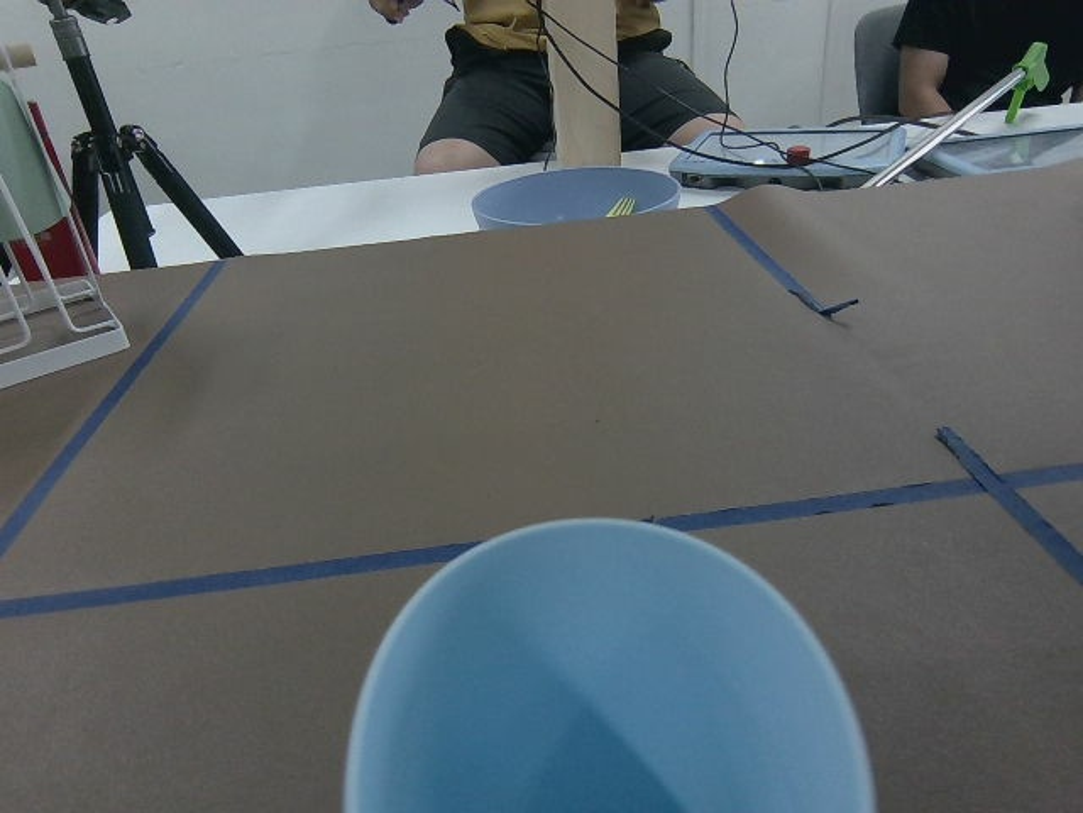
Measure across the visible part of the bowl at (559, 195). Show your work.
True size ≈ 19.7 cm
Opposite edges: (472, 206), (675, 182)
Size in pixels = √((675 − 472)² + (206 − 182)²) = 204 px
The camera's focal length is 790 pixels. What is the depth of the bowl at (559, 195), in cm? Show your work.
Distance from the camera = focal length × true size / size in pixels = 790 × 19.7 / 204 = 76.3 cm
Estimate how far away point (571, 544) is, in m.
0.177
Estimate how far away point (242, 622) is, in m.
0.278
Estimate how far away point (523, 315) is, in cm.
49.0
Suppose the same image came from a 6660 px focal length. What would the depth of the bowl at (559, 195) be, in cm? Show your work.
Distance from the camera = focal length × true size / size in pixels = 6660 × 19.7 / 204 = 643.1 cm
